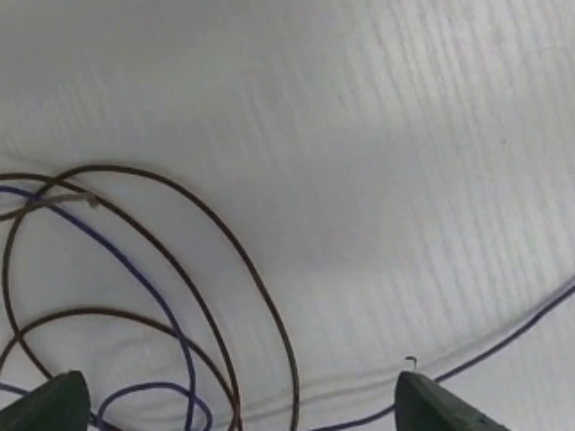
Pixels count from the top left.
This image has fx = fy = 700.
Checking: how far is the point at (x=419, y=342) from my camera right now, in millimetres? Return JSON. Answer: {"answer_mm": 222}
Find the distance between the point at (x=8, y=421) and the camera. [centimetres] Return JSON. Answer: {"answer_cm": 10.8}
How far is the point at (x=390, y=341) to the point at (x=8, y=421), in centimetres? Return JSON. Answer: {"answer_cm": 13.9}
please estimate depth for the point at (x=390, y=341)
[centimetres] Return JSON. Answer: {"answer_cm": 22.2}
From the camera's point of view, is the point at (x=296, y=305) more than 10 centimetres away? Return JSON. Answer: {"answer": true}
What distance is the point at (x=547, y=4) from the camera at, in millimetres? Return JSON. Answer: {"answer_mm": 199}
